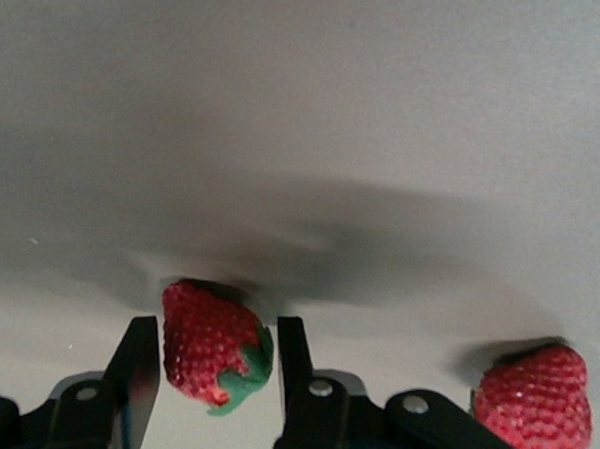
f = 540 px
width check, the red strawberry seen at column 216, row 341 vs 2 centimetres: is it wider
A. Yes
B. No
A
